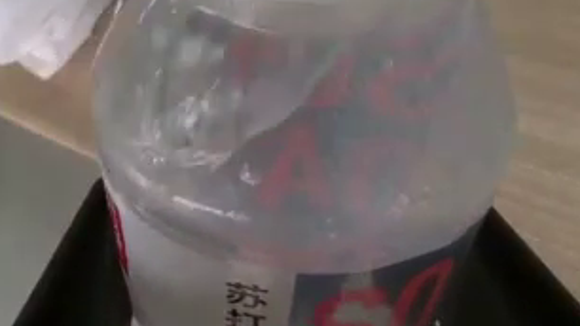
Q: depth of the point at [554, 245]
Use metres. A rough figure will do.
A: I'd estimate 0.33 metres.
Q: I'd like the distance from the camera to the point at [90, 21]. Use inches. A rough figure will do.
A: Approximately 22 inches.
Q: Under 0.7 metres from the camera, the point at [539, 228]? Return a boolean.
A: True
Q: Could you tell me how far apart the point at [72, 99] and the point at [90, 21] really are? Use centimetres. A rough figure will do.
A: My estimate is 7 centimetres.
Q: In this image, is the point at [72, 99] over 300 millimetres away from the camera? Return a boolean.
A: True
